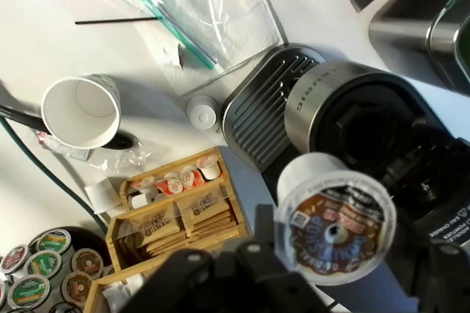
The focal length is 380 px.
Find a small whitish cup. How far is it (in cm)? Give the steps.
Position in the image: (202, 113)
Endpoints: (186, 112), (216, 112)
Span in pixels = 216 − 186 = 30 px
True span ≈ 4.5 cm
Distance = focal length × true span ÷ span in pixels = 380 × 4.5 ÷ 30 = 57.0 cm
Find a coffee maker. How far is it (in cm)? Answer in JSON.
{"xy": [325, 99], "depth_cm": 33.9}
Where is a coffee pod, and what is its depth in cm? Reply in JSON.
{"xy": [336, 225], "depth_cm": 15.2}
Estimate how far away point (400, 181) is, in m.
0.36
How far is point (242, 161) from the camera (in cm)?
66.1
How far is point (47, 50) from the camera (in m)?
0.54
